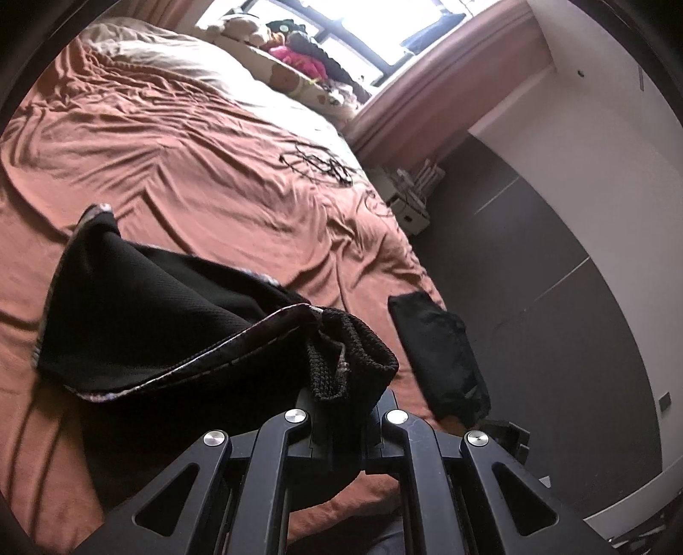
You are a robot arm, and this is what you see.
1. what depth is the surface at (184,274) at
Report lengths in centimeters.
26.4 centimeters
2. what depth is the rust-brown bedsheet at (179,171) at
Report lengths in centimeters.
35.7 centimeters
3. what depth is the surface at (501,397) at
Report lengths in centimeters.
118.2 centimeters
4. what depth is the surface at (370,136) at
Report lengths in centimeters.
139.6 centimeters
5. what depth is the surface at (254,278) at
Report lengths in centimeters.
31.4 centimeters
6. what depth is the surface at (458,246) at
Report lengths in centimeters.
154.8 centimeters
